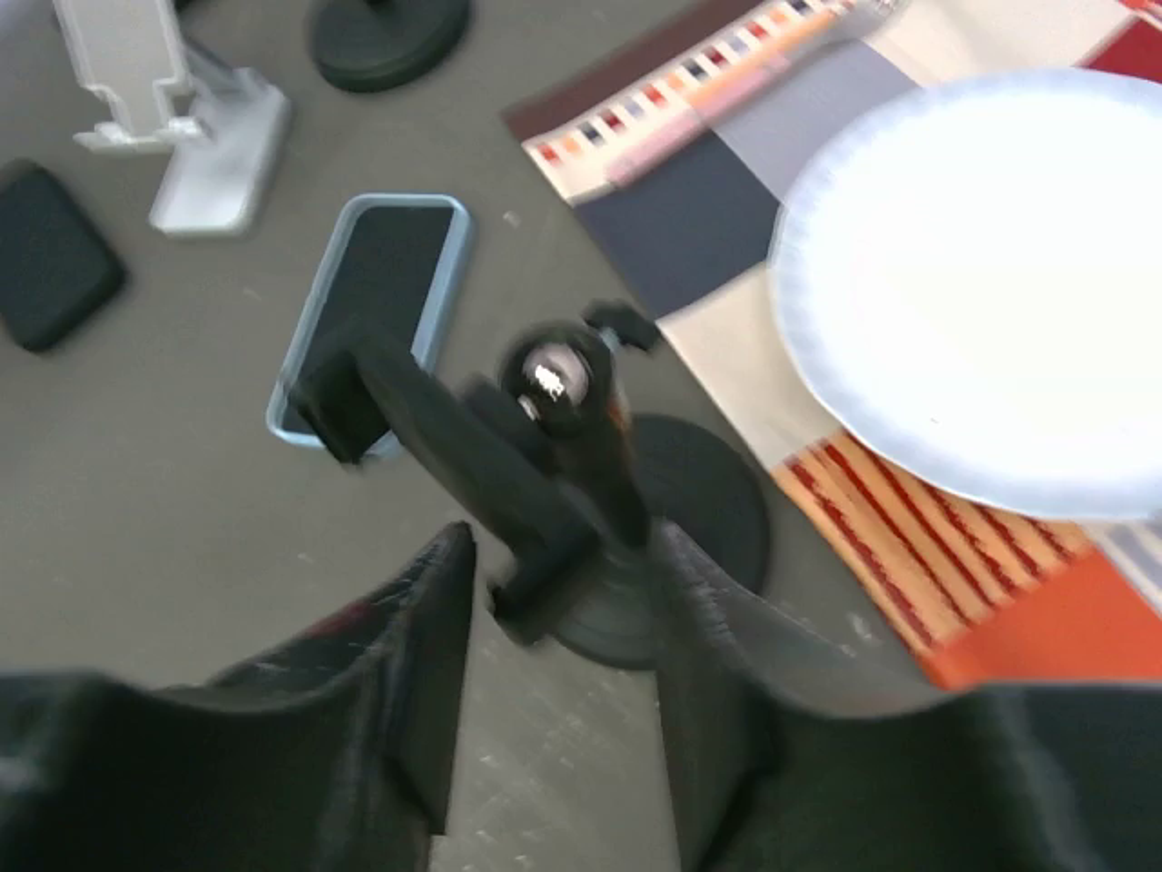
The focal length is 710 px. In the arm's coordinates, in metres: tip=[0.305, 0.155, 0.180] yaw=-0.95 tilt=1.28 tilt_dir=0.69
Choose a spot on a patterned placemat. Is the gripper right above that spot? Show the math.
Patterned placemat: pixel (994, 594)
Where the gripper would land: (563, 538)
Offset right in the picture ≈ 0.136 m
Offset up in the picture ≈ 0.013 m, ignoring height (the point only appears below the landing spot because of the viewpoint)
Picture right, in the arm's axes = (cos(yaw), sin(yaw)) = (cos(-0.95), sin(-0.95)) = (0.582, -0.813)
Picture up, in the arm's axes = (-sin(yaw), cos(yaw)) = (0.813, 0.582)
Move = offset right * picture right + offset up * picture up = 0.136 * (0.582, -0.813) + 0.013 * (0.813, 0.582) = (0.090, -0.103) m
New position = tip + move = (0.305, 0.155) + (0.090, -0.103) = (0.395, 0.052) m
Distance to move = sqrt(0.090^2 + (-0.103)^2) = 0.137 m
Lined up (within 0.02 m)? 0.137 >= 0.02, so no
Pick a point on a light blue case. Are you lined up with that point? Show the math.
Light blue case: pixel (445, 280)
Where the gripper would land: (563, 538)
Offset right in the picture ≈ -0.100 m
Offset up in the picture ≈ 0.186 m
Picture right, in the arm's axes = (cos(yaw), sin(yaw)) = (cos(-0.95), sin(-0.95)) = (0.582, -0.813)
Picture up, in the arm's axes = (-sin(yaw), cos(yaw)) = (0.813, 0.582)
Move = offset right * picture right + offset up * picture up = -0.100 * (0.582, -0.813) + 0.186 * (0.813, 0.582) = (0.093, 0.190) m
New position = tip + move = (0.305, 0.155) + (0.093, 0.190) = (0.398, 0.345) m
Distance to move = sqrt(0.093^2 + 0.190^2) = 0.212 m
Lined up (within 0.02 m)? 0.212 >= 0.02, so no
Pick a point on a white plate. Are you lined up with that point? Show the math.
White plate: pixel (966, 253)
Where the gripper would land: (563, 538)
Offset right in the picture ≈ 0.149 m
Offset up in the picture ≈ 0.158 m
Picture right, in the arm's axes = (cos(yaw), sin(yaw)) = (cos(-0.95), sin(-0.95)) = (0.582, -0.813)
Picture up, in the arm's axes = (-sin(yaw), cos(yaw)) = (0.813, 0.582)
Move = offset right * picture right + offset up * picture up = 0.149 * (0.582, -0.813) + 0.158 * (0.813, 0.582) = (0.215, -0.029) m
New position = tip + move = (0.305, 0.155) + (0.215, -0.029) = (0.520, 0.126) m
Distance to move = sqrt(0.215^2 + (-0.029)^2) = 0.217 m
Lined up (within 0.02 m)? 0.217 >= 0.02, so no
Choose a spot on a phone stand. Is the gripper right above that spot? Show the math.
Phone stand: pixel (224, 144)
Where the gripper would land: (563, 538)
Offset right in the picture ≈ -0.264 m
Offset up in the picture ≈ 0.315 m
Picture right, in the arm's axes = (cos(yaw), sin(yaw)) = (cos(-0.95), sin(-0.95)) = (0.582, -0.813)
Picture up, in the arm's axes = (-sin(yaw), cos(yaw)) = (0.813, 0.582)
Move = offset right * picture right + offset up * picture up = -0.264 * (0.582, -0.813) + 0.315 * (0.813, 0.582) = (0.102, 0.398) m
New position = tip + move = (0.305, 0.155) + (0.102, 0.398) = (0.407, 0.553) m
Distance to move = sqrt(0.102^2 + 0.398^2) = 0.411 m
Lined up (within 0.02 m)? 0.411 >= 0.02, so no
